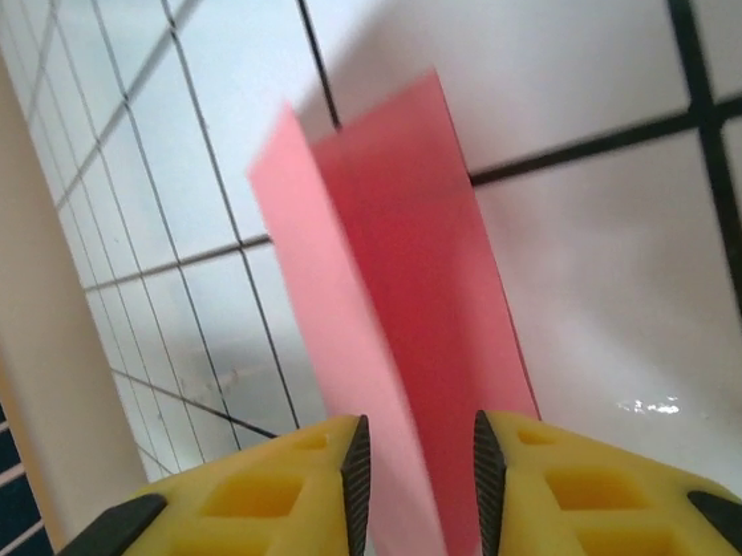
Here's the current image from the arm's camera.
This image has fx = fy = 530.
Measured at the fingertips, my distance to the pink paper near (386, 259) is 7 centimetres.
